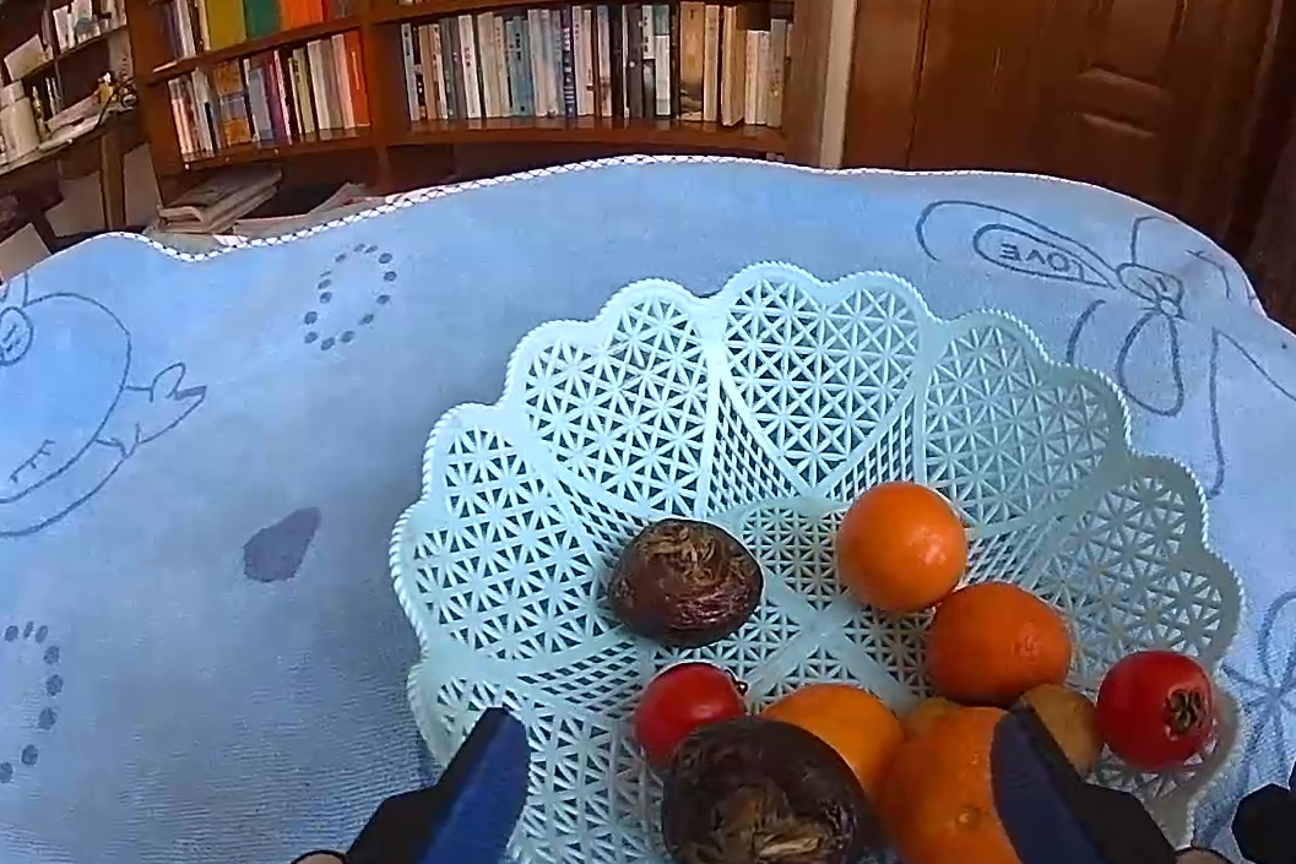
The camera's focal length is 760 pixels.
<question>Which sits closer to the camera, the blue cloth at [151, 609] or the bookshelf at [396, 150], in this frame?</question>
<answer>the blue cloth</answer>
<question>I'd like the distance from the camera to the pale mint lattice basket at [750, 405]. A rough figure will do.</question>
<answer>around 253 mm</answer>
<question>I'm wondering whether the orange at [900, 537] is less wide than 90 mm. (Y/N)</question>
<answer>Y</answer>
